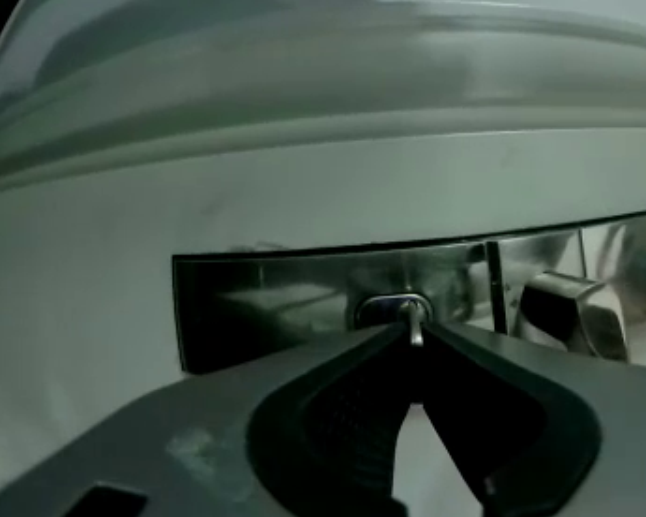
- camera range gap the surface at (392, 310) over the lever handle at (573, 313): 2.2 inches.
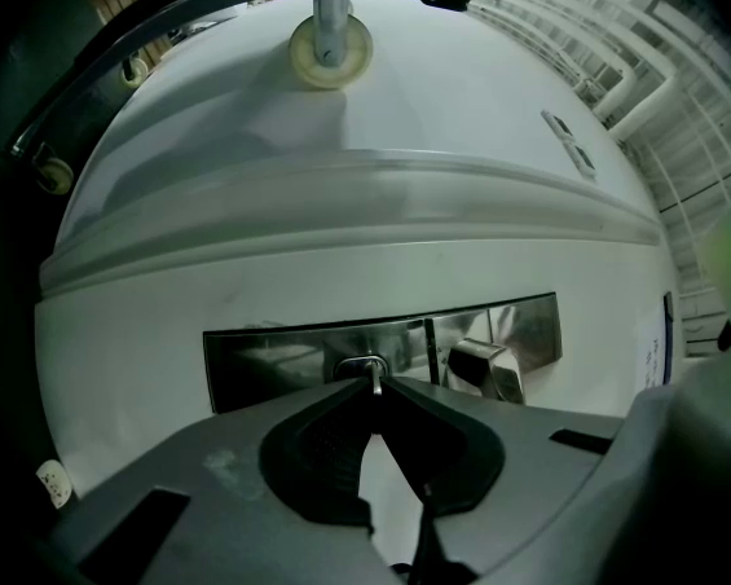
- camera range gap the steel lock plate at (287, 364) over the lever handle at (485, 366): 1.5 inches.
